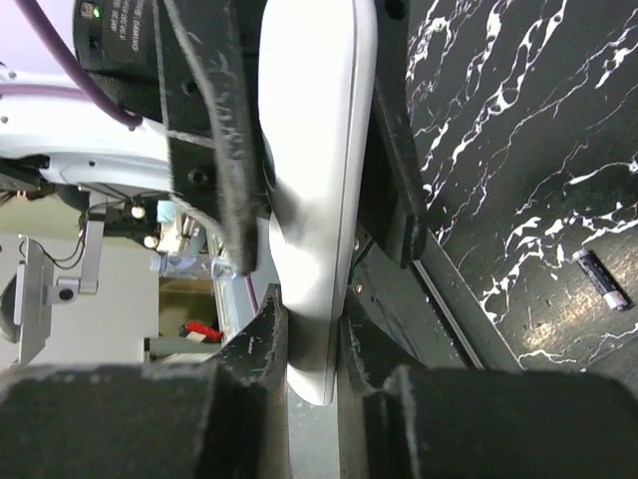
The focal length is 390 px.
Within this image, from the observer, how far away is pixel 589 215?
0.27 meters

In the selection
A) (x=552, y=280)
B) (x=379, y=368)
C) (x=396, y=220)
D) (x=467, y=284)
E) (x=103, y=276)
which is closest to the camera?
(x=379, y=368)

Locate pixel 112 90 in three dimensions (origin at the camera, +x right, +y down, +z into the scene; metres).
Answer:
(-0.107, -0.078, 0.196)

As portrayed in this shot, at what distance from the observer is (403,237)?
8.8 cm

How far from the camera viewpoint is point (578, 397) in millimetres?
32

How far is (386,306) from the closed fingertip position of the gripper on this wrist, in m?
0.30

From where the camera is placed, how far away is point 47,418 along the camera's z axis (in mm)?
31

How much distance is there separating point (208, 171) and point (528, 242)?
26.0 cm

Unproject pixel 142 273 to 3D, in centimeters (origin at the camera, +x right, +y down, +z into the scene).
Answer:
(-118.1, 19.7, 253.8)

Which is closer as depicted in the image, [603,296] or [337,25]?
[337,25]

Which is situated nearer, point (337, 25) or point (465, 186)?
point (337, 25)

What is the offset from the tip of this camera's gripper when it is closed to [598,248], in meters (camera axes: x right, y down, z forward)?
(0.186, -0.016, 0.109)

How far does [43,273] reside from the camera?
0.66 m

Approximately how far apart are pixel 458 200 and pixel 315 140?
0.31m

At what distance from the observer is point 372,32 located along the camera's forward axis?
77 mm

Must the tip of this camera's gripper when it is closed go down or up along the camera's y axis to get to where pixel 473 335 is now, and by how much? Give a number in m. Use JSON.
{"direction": "down", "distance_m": 0.060}

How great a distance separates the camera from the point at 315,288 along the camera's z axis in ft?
0.35

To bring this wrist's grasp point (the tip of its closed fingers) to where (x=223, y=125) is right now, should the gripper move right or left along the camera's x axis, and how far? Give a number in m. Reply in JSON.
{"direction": "left", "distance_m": 0.021}

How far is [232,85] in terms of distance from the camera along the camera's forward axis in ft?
0.31

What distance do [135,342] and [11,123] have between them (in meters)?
2.30

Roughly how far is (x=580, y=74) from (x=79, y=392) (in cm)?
35.4

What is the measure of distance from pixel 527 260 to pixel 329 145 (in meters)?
0.27

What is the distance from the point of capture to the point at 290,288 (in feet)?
0.37

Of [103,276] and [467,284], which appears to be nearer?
[467,284]

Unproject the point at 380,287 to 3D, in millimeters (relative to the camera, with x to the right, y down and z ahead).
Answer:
(65, 50, 445)

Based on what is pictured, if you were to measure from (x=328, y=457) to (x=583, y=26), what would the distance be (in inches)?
20.16

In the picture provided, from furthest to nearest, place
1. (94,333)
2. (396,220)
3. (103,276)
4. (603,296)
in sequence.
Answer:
(103,276), (94,333), (603,296), (396,220)
